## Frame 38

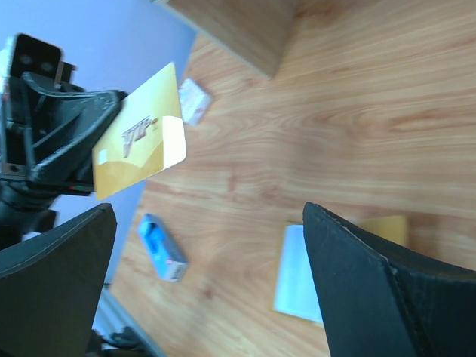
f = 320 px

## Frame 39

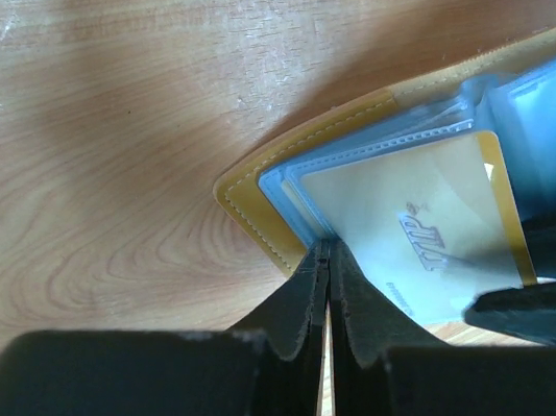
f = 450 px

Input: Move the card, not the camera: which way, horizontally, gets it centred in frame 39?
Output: left
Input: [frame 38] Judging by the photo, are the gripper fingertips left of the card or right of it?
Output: right
